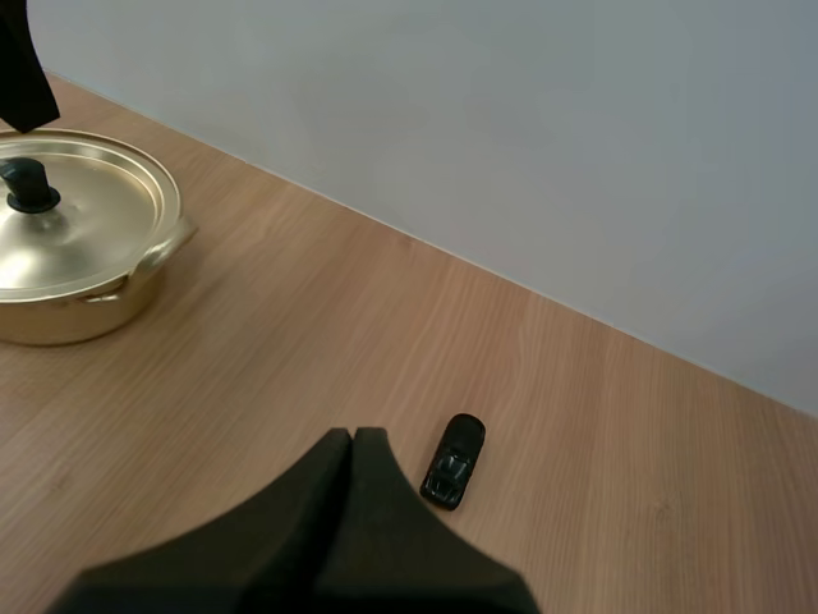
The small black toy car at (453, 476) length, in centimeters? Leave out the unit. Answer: 6.5
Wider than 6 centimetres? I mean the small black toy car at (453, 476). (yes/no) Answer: No
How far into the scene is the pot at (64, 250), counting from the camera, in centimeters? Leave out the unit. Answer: 29.4
